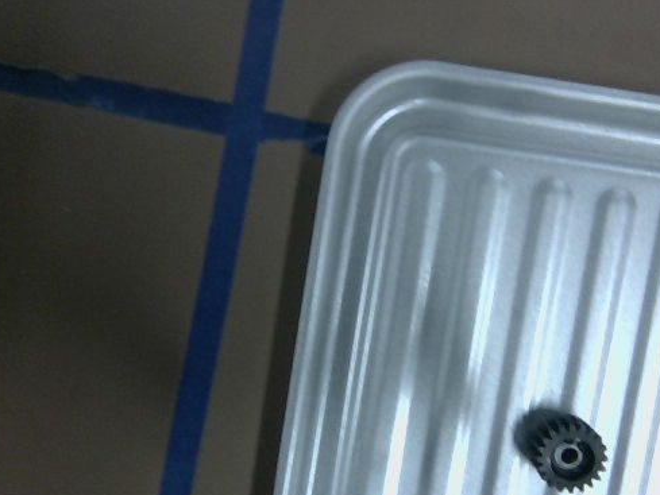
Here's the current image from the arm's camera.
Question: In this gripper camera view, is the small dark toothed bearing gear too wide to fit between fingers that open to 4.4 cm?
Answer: no

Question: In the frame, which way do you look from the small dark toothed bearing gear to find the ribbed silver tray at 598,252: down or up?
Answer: up

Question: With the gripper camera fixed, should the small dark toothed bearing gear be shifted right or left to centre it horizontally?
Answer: left

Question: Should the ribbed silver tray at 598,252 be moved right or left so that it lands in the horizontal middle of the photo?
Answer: left

